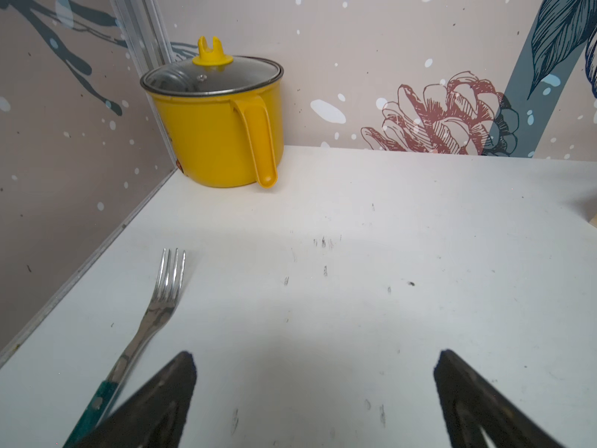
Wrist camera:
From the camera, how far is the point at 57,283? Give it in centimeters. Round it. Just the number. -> 31
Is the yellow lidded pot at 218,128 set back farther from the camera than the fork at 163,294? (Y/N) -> Y.
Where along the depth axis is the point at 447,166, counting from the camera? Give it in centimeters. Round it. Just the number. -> 38
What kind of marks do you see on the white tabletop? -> Small dark scuffs
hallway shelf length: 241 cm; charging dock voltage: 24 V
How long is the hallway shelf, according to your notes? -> The hallway shelf is 241 cm long.
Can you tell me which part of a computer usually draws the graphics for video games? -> The graphics card (GPU)
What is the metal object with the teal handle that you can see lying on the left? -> A fork
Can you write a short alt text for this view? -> A yellow pot with a lid and a fork sit on a scuffed white table between two dark gripper fingers.
